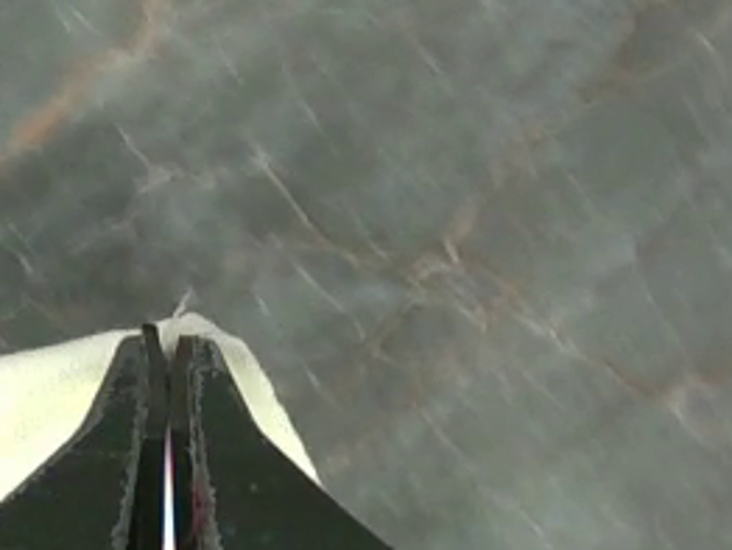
(1) From where the camera sits, does pixel 79,185 lie nearer than pixel 375,545?
A: No B: Yes
Solution: A
(2) Camera distance of pixel 467,110?
A: 286 mm B: 199 mm C: 139 mm
Solution: A
(3) Looking at this photo, what's the depth of pixel 216,73?
A: 491 mm B: 884 mm C: 151 mm D: 273 mm
Solution: D
